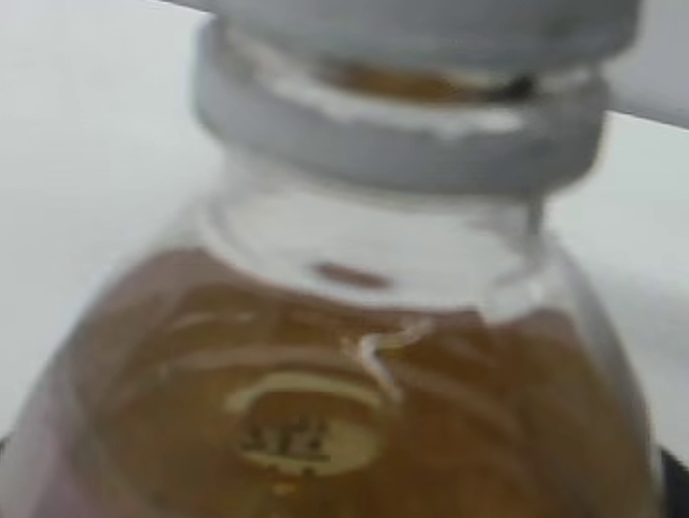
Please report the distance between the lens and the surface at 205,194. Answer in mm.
Estimated at 436 mm.
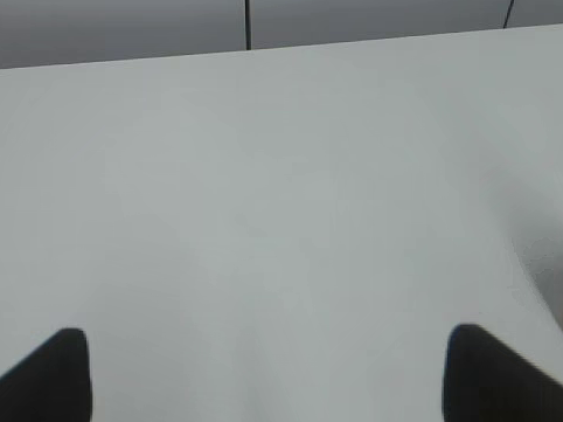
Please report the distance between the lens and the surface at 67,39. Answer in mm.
Estimated at 775 mm.
